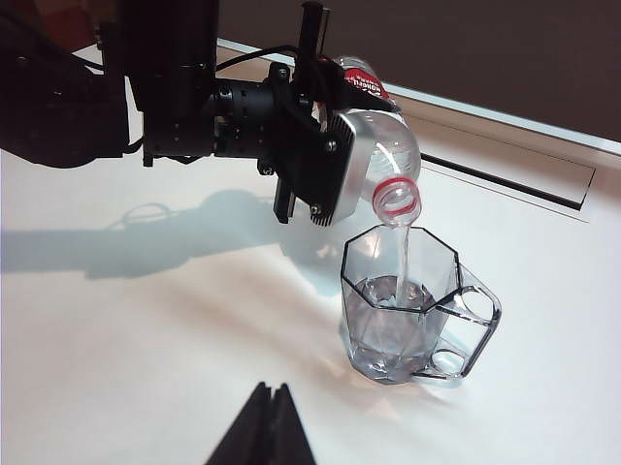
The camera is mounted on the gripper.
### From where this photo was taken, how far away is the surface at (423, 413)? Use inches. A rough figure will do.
In this image, the depth of the surface at (423, 413) is roughly 13in.

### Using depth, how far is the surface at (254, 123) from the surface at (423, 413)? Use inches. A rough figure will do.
Measured point to point, the surface at (254, 123) and the surface at (423, 413) are 10in apart.

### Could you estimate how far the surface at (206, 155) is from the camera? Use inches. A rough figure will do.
Relative to the camera, the surface at (206, 155) sits at a depth of 13in.

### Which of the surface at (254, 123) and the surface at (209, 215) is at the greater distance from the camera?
Looking at the surface at (254, 123) and the surface at (209, 215), the one further back is the surface at (209, 215).

